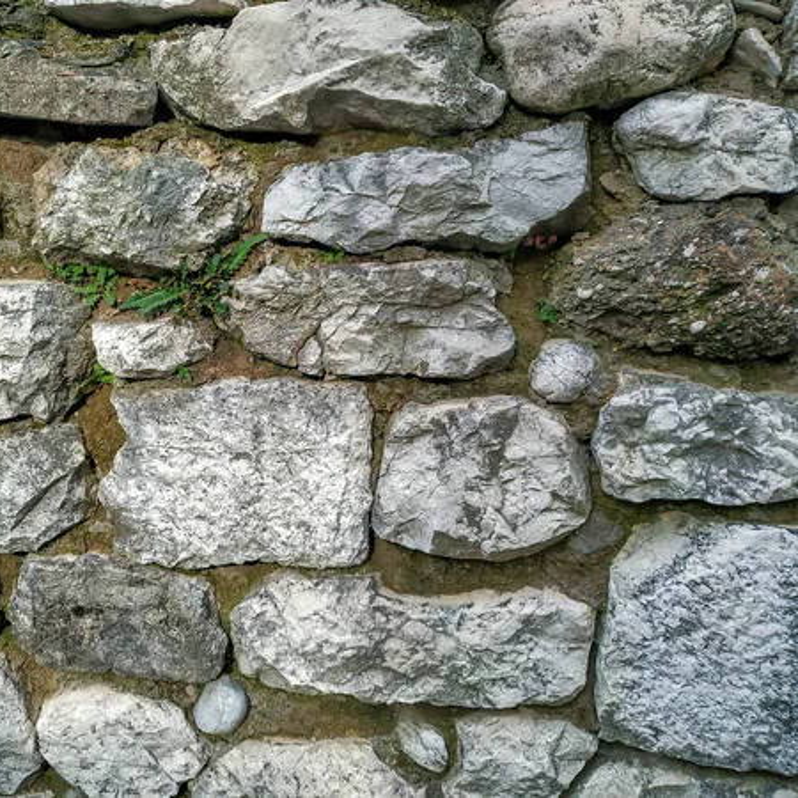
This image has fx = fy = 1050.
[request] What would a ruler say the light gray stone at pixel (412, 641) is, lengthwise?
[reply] 37.0 centimetres.
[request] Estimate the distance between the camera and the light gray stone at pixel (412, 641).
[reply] 108.5 centimetres.
